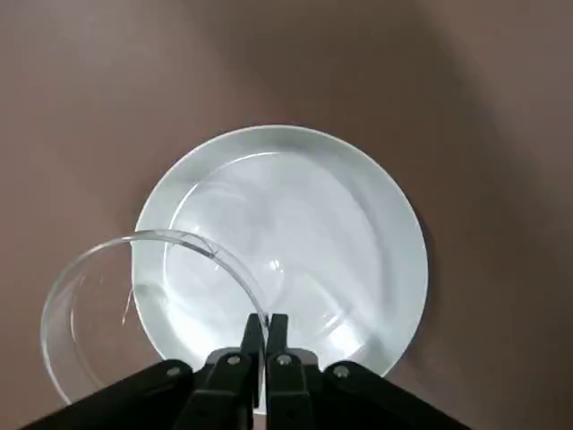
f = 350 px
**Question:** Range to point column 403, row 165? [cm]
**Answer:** 22.1 cm from the camera.

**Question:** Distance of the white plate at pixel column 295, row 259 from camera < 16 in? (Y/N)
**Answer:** Y

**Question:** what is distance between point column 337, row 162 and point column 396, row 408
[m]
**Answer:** Looks like 0.151 m.

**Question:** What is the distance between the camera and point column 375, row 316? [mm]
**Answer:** Roughly 227 mm from the viewpoint.

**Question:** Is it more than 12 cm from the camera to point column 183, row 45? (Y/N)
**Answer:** Y

